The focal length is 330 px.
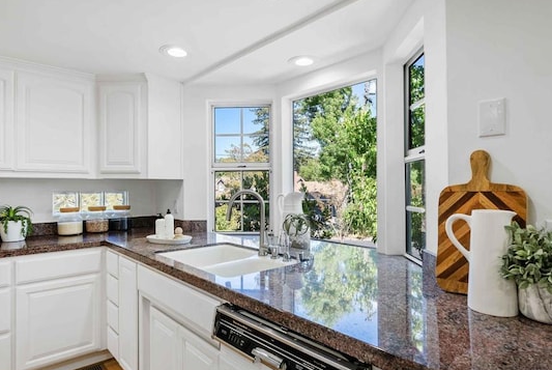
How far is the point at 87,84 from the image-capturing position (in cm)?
261

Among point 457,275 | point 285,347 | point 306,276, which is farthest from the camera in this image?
point 306,276

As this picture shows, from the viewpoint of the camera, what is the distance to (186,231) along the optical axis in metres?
2.82

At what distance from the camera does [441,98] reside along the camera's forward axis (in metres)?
1.27

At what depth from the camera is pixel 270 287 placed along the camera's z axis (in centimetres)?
126

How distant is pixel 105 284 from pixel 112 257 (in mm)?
251

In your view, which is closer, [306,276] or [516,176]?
[516,176]

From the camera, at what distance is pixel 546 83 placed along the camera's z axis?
40.6 inches

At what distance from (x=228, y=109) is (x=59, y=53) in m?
1.27

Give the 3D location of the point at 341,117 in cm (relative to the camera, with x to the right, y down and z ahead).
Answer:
(47, -48, 236)

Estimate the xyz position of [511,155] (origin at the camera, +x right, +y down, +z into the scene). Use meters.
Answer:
(0.78, -0.10, 1.10)

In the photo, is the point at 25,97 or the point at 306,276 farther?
the point at 25,97

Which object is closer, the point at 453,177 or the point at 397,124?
the point at 453,177

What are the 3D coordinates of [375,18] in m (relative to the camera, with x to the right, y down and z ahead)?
(0.50, -0.85, 1.67)

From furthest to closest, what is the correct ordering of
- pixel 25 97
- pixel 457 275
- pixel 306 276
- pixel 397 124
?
pixel 25 97 > pixel 397 124 > pixel 306 276 > pixel 457 275

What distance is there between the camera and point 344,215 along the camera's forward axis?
7.62ft

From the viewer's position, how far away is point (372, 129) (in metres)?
2.16

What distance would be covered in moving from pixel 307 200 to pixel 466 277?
4.79ft

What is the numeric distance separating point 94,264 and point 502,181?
2484mm

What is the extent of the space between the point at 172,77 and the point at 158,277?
172 cm

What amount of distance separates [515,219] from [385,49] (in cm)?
127

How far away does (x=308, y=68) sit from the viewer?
2398 mm

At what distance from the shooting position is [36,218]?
2.63 m
